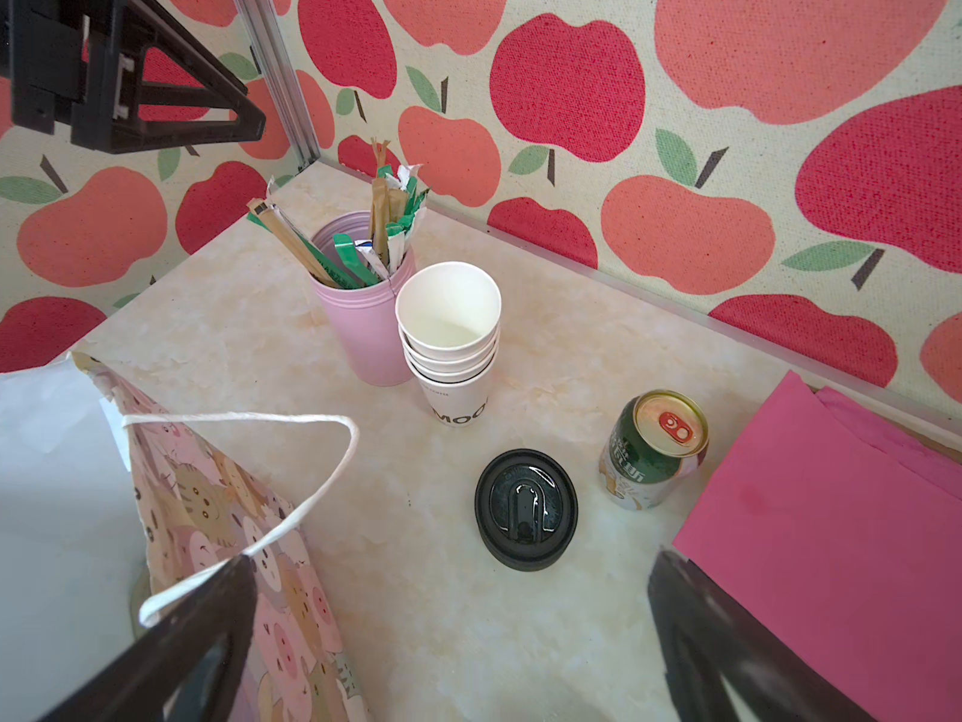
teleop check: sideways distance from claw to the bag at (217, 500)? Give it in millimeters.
141mm to the left, more or less.

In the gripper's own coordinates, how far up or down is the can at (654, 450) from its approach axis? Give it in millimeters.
Move 115mm down.

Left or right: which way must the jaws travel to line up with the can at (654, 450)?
Right.

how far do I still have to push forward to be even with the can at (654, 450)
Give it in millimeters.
173mm forward.

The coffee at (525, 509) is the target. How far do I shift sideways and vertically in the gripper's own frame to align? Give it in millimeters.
Move 65mm to the right and 181mm down.

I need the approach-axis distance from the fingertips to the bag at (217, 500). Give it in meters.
0.120m forward.

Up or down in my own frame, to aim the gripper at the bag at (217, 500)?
Move down.

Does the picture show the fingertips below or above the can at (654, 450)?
The fingertips appear below the can at (654, 450) in the picture.

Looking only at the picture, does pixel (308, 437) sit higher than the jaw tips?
Yes.

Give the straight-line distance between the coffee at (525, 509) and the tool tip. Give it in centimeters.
Estimated at 26.5cm.

